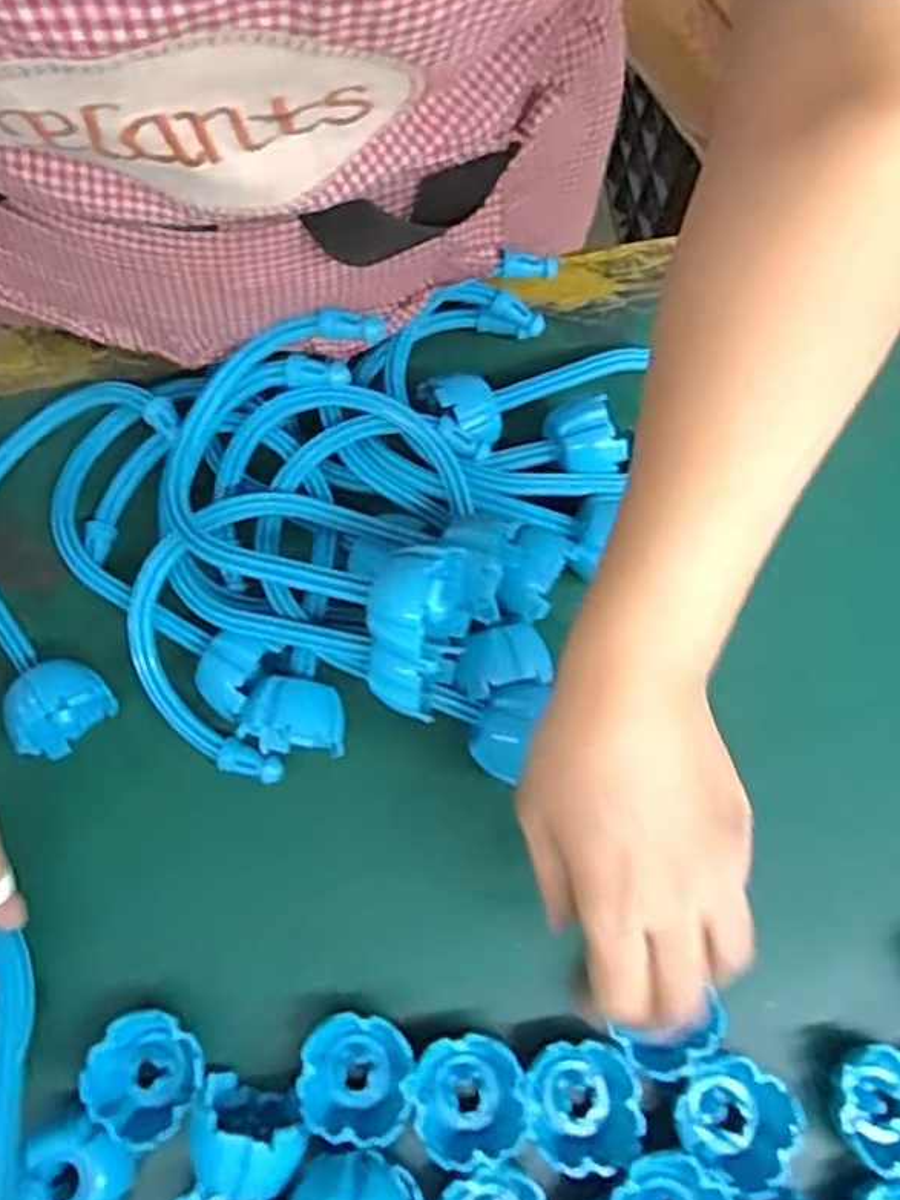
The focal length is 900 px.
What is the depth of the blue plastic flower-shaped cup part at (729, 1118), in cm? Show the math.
Opposite edges: (687, 1083), (792, 1171)
Actual span ≈ 5.9 cm
Apparent span = √((792 − 687)² + (1171 − 1083)²) = 137 px
Depth = focal length × actual span / apparent span = 900 × 5.9 / 137 = 38.8 cm
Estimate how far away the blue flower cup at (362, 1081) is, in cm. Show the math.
Opposite edges: (354, 1013), (354, 1148)
Actual span ≈ 5.9 cm
Apparent span = 1148 − 1013 = 135 px
Depth = focal length × actual span / apparent span = 900 × 5.9 / 135 = 39.3 cm
